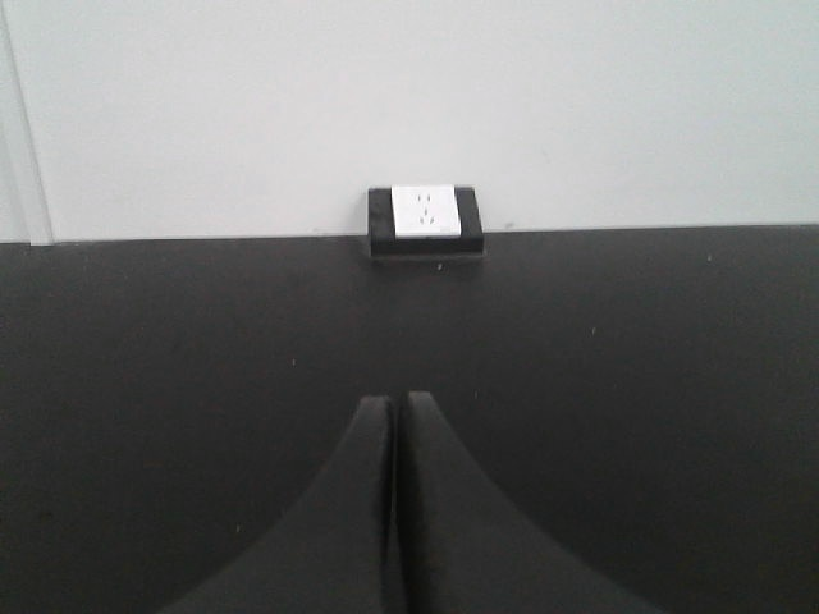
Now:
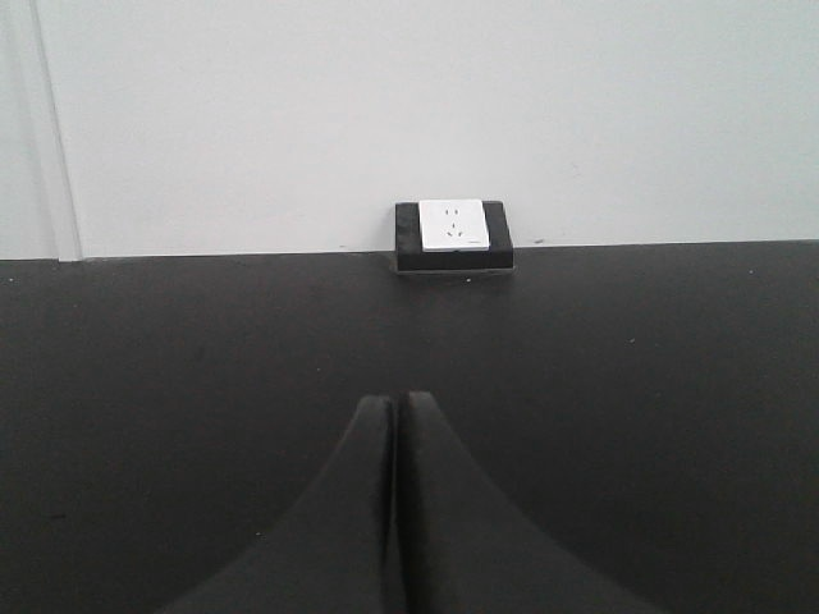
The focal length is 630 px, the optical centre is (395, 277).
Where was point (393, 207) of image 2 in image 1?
[366, 192]
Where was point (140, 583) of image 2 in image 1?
[133, 579]
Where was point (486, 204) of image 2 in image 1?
[458, 190]
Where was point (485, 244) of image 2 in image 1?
[457, 232]
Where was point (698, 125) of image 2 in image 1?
[662, 115]
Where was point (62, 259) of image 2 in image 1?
[33, 242]
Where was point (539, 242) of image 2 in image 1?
[508, 226]
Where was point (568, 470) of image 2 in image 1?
[533, 460]
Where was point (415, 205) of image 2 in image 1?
[388, 191]
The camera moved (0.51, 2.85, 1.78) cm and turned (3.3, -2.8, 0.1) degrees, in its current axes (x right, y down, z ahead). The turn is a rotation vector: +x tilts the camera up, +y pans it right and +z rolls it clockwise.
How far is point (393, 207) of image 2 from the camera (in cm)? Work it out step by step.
In image 1: (366, 192)
Lens distortion: small
Corrected for the turn = (366, 192) rotated by (-3.3, 2.8, -0.1) degrees = (397, 229)
Disparity in y = 229 - 207 = 22 px
Pixels from centre = 229 - 277 = -48 px
Depth = (focal length * move down - pixels from centre * move ahead) / disparity = (630 * 2.85 - (-48) * 1.78) / 22 = (1795.5 - (-85.44)) / 22 = 1880.94 / 22 = 85.5 cm
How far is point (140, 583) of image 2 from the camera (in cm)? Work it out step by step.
In image 1: (133, 579)
Lens distortion: small
Corrected for the turn = (133, 579) rotated by (-3.3, 2.8, -0.1) degrees = (162, 619)
Disparity in y = 619 - 583 = 36 px
Pixels from centre = 619 - 277 = 342 px
Depth = (focal length * move down - pixels from centre * move ahead) / disparity = (630 * 2.85 - 342 * 1.78) / 36 = (1795.5 - 608.76) / 36 = 1186.74 / 36 = 33.0 cm
